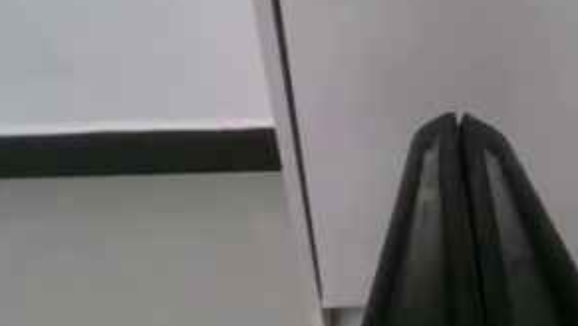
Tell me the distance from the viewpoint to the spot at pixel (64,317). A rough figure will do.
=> Looks like 492 mm.
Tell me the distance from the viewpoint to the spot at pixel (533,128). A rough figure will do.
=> Looks like 252 mm.
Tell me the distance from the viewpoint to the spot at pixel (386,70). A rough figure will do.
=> Looks like 234 mm.
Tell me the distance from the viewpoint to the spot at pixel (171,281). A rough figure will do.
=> Looks like 497 mm.
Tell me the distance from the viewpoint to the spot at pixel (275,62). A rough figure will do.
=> Looks like 233 mm.
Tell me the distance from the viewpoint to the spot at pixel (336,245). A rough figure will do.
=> Looks like 316 mm.
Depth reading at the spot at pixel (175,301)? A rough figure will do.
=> About 488 mm.
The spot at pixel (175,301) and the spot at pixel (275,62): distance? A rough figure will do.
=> 298 mm
